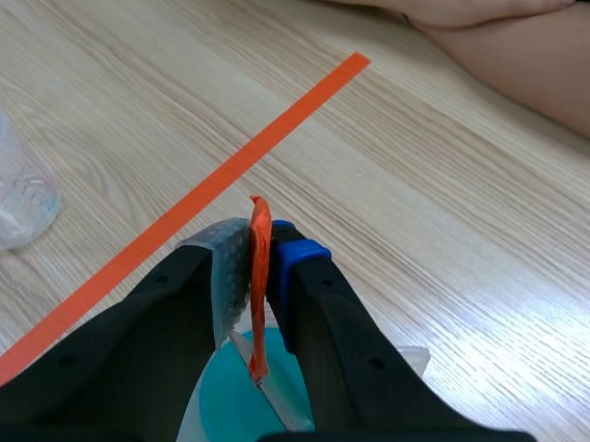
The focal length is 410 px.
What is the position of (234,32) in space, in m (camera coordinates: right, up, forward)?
(-0.063, 0.194, 0.419)

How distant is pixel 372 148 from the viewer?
34.7 cm

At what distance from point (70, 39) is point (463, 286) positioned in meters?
0.46

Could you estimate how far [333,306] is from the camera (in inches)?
3.15

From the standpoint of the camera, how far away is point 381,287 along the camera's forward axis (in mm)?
295

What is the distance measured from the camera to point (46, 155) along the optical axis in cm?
36.5

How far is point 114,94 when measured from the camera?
1.288ft

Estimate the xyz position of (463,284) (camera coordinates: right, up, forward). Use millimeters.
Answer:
(122, -46, 292)

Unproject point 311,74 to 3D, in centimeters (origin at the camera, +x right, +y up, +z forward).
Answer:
(1.5, 14.0, 38.7)

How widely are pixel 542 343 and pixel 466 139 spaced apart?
0.562 ft

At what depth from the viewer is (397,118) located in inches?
14.13

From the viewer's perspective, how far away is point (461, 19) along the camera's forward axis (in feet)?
1.11

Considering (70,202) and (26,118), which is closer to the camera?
(70,202)

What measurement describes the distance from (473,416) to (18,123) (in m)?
0.45

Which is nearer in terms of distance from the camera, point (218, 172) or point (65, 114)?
point (218, 172)

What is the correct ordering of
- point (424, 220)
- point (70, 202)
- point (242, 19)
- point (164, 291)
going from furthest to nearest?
point (242, 19), point (70, 202), point (424, 220), point (164, 291)

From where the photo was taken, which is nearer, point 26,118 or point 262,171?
point 262,171

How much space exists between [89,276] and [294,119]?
213 mm

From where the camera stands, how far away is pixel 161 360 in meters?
0.08

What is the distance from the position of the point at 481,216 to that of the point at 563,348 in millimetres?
107

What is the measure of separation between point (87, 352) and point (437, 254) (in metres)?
0.28

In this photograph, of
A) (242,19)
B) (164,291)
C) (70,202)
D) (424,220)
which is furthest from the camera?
(242,19)

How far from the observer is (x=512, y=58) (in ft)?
1.08
